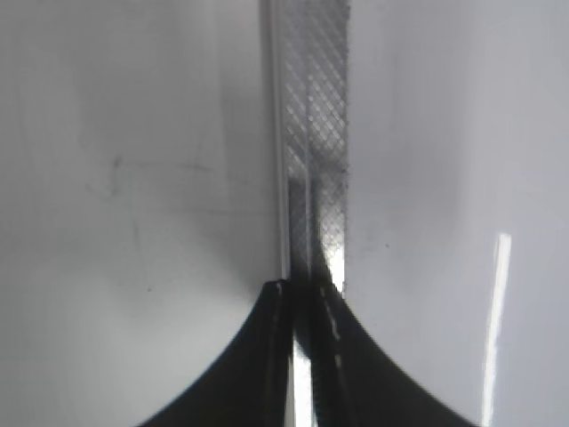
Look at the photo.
From the spot at (38, 345), how far is the spot at (337, 270)?
1: 53 mm 2: 84 mm
=> 2: 84 mm
Please determine how far apart the spot at (432, 262) and the spot at (65, 253) are.
1: 213 mm 2: 23 mm 3: 48 mm 4: 101 mm
=> 4: 101 mm
What's the depth of the spot at (188, 297) in this frame?
1: 529 mm 2: 123 mm 3: 255 mm
=> 2: 123 mm
Find the distance between the spot at (188, 297) and the spot at (406, 136).
1: 113 mm 2: 74 mm 3: 171 mm
=> 2: 74 mm
Along the viewing direction, how far away is the spot at (432, 262)?
1: 82 mm 2: 127 mm
=> 2: 127 mm
Work out how far the spot at (406, 136) is from the camera's viewpoint.
1: 115 mm 2: 174 mm 3: 262 mm
=> 1: 115 mm
